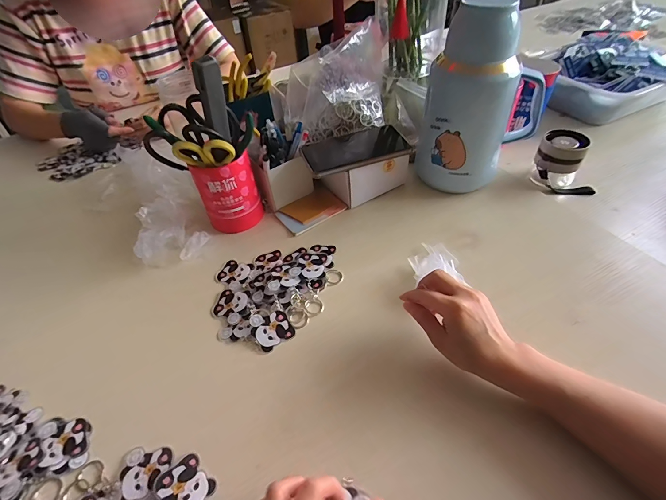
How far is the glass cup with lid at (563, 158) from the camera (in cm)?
57.3
